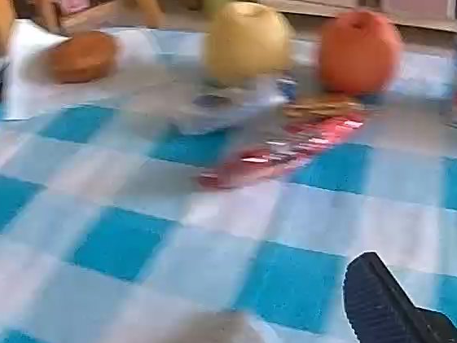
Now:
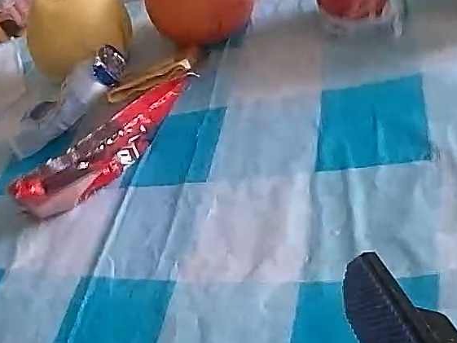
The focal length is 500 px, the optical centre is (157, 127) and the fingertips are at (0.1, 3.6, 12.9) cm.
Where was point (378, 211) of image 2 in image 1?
out of view
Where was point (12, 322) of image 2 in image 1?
[189, 264]
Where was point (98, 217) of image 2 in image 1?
[270, 199]
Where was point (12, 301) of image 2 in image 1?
[187, 249]
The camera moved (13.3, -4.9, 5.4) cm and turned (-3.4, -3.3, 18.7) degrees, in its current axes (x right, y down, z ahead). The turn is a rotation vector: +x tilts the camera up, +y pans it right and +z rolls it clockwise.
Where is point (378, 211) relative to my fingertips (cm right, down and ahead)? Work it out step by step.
In image 1: out of view, so can't triangulate
Estimated depth: about 18.9 cm
Right of the camera: about 9.1 cm
Down from the camera: about 3.4 cm
Offset = (right, down, depth) - fingertips = (9.1, 3.4, 18.9) - (0.1, 3.6, 12.9) = (9.0, -0.2, 6.0) cm
Is that point where the fingertips would close? no
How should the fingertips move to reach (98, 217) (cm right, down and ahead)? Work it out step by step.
In image 1: (270, 199)
Lens distortion: small
Corrected for the turn = (270, 199) rotated by (3.4, 3.3, -18.7) degrees = (312, 125)
Disparity in x = 312 - 98 = 214 px
Pixels from centre = 312 - 157 = 155 px
Depth = (focal length * move right - pixels from centre * move ahead) / disparity = (500 * 13.3 - 155 * 5.4) / 214 = (6650 - 837) / 214 = 5813 / 214 = 27.2 cm
Right of the camera = (x - centre x) * depth / focal length = (98 - 157) * 27.2 / 500 = -3.2 cm
Down from the camera = (y - centre y) * depth / focal length = (217 - 127) * 27.2 / 500 = 4.9 cm
Offset = (right, down, depth) - fingertips = (-3.2, 4.9, 27.2) - (0.1, 3.6, 12.9) = (-3.3, 1.3, 14.3) cm
Is that point where the fingertips would close? no
